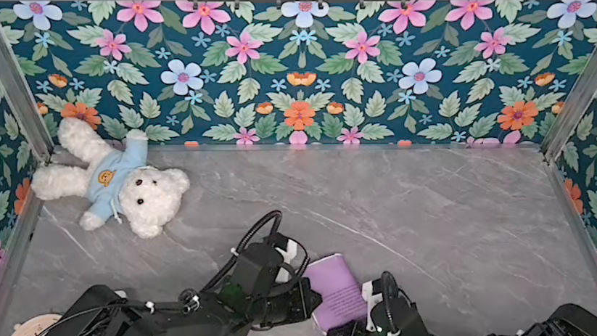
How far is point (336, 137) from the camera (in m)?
1.246
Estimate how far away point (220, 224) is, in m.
1.074
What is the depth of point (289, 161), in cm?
121.4
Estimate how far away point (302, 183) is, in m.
1.167
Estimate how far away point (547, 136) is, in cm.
123.8
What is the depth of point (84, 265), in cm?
103.8
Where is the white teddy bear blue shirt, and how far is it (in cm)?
(117, 180), 105.5 cm
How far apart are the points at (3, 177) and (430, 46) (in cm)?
91.9
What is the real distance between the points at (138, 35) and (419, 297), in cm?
73.4
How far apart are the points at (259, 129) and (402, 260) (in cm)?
43.8
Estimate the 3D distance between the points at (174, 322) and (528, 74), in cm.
93.0
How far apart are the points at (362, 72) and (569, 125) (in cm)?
49.5
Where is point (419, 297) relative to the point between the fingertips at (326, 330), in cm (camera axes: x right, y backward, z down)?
17.6, -4.2, -5.0
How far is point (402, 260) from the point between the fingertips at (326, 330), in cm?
21.7
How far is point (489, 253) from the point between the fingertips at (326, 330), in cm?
36.9
